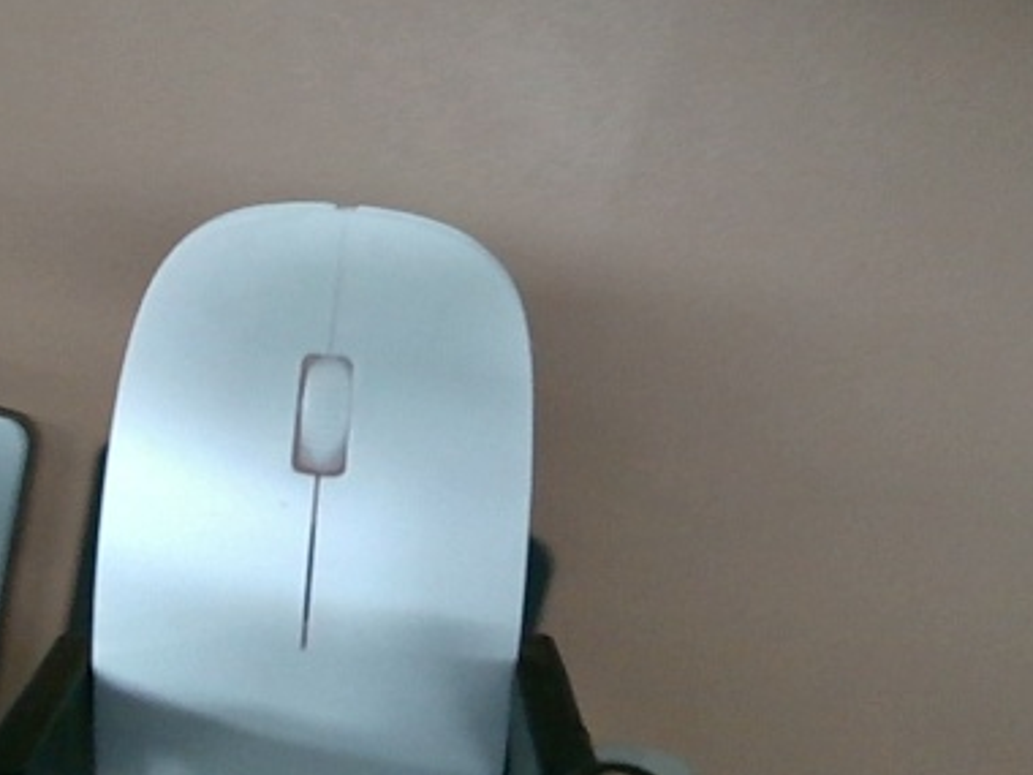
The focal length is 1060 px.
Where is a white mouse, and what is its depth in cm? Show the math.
Position in the image: (313, 520)
Opposite edges: (96, 558), (522, 581)
Apparent size = sqrt((522 - 96)^2 + (581 - 558)^2) = 427 px
Physical size ≈ 5.8 cm
Distance = focal length * physical size / apparent size = 1060 * 5.8 / 427 = 14.4 cm
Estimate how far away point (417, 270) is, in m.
0.148
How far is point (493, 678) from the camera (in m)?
0.143
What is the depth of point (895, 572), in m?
0.354
